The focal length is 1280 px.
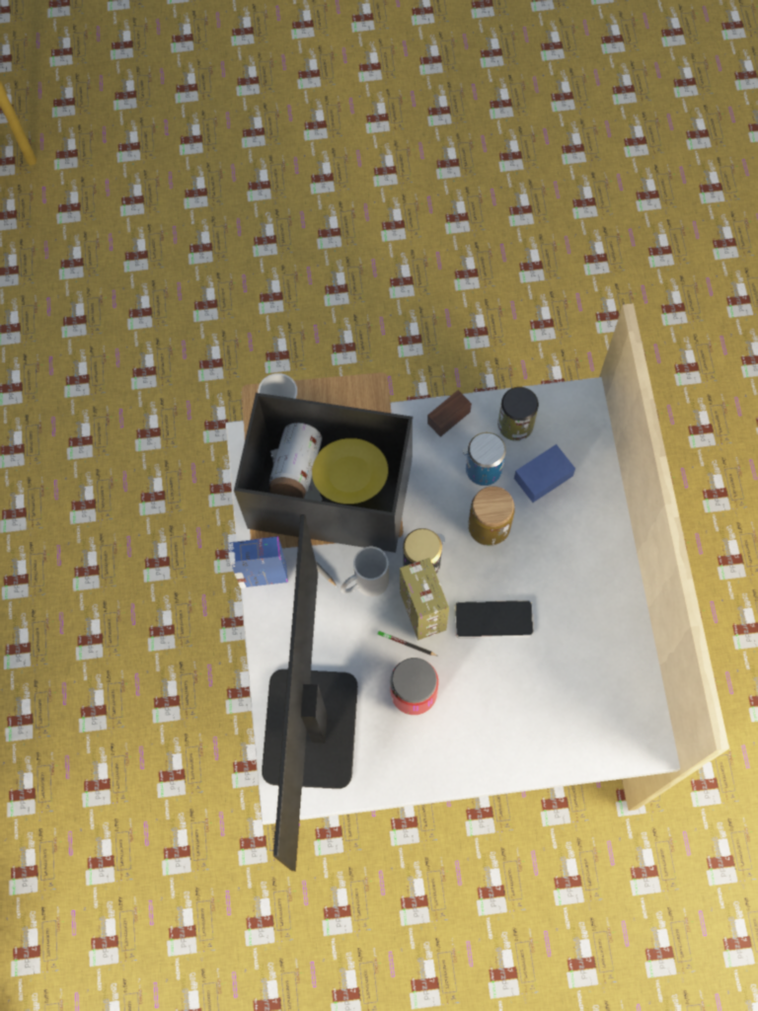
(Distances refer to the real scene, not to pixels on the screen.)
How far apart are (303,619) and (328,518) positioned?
322mm

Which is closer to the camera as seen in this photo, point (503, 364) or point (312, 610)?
point (312, 610)

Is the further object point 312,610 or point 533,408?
point 533,408

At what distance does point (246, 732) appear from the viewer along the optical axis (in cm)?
302.3

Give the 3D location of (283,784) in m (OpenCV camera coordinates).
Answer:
(-0.144, 0.420, 1.931)

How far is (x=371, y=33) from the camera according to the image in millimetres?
3696

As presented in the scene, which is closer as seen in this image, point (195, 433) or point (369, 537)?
point (369, 537)

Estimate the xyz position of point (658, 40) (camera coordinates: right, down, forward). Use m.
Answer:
(0.801, -1.330, 3.667)

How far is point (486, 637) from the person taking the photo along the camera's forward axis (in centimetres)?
246.2

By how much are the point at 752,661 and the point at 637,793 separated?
0.482 m

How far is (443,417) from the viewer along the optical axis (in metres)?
2.578

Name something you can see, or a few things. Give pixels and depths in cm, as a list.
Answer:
- plate (349, 471): 245.1 cm
- block (449, 413): 258.0 cm

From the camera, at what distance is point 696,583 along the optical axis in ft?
10.249

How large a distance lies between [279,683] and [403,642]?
0.248 m

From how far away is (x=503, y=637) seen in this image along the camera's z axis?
246.2cm

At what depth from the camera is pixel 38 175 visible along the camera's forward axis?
3.556 meters

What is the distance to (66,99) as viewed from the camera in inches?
143.29

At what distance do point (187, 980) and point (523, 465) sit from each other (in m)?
1.372
